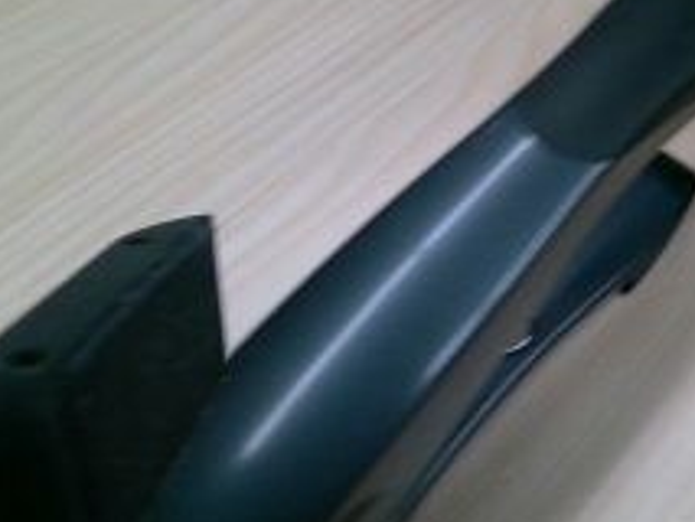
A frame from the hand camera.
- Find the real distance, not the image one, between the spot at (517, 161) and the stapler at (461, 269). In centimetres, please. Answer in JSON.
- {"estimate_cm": 2.7}
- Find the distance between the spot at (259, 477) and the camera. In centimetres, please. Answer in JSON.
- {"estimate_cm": 13.0}
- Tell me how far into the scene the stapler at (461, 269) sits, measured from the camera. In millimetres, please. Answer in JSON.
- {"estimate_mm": 139}
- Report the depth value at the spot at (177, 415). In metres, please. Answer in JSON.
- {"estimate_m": 0.090}
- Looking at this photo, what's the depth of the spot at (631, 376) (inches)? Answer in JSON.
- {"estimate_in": 8.4}
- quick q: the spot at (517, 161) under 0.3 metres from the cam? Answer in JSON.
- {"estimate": true}
